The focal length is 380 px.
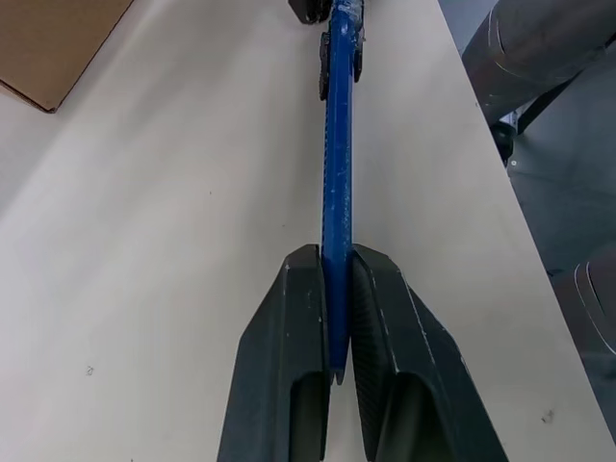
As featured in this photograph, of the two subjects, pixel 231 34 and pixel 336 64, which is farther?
pixel 231 34

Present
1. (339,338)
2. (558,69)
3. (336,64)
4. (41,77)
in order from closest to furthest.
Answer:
(339,338), (336,64), (41,77), (558,69)

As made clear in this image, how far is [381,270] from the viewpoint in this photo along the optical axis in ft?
0.257

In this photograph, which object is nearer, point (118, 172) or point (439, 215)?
point (439, 215)

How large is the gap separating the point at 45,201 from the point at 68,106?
50 mm

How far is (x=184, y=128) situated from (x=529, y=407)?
5.54 inches

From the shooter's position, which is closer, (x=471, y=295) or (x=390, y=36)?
(x=471, y=295)

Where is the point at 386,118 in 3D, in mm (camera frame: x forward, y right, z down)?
(119, 25, -36)

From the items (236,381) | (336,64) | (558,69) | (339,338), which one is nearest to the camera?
(236,381)

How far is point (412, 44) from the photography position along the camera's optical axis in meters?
0.126

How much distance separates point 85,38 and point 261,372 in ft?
0.532

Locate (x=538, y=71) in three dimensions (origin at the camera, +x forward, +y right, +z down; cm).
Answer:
(33.8, 20.7, -14.5)

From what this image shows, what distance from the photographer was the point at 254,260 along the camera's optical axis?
0.117m

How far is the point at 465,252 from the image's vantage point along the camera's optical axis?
0.100 metres

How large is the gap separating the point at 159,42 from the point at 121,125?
43 millimetres

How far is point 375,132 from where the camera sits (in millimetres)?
119

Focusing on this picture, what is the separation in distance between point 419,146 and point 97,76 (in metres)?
0.154

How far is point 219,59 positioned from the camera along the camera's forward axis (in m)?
0.154

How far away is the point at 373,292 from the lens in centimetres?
7.1

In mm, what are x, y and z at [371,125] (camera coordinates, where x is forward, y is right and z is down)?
(120, 20, -34)

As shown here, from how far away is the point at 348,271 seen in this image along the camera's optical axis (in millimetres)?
88

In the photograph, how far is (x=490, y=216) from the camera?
102mm
